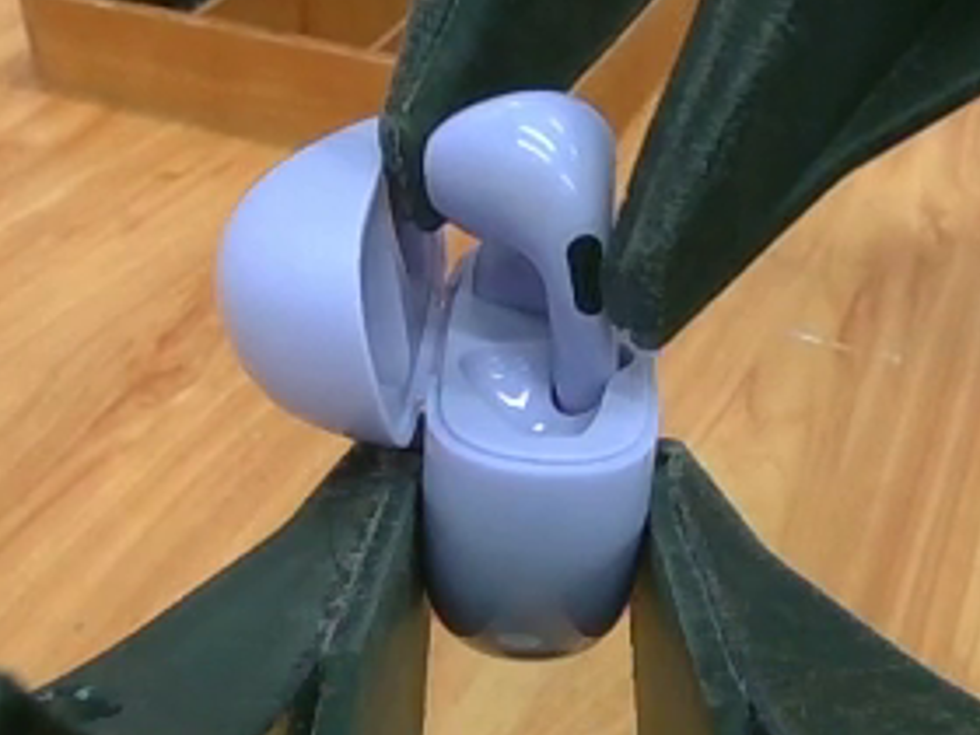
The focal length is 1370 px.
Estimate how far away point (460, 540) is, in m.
0.11
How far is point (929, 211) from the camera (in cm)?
54.5
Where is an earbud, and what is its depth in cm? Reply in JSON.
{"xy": [523, 166], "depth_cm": 11.0}
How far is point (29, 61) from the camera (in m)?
0.65
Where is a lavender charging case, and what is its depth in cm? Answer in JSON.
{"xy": [365, 341], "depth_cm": 10.9}
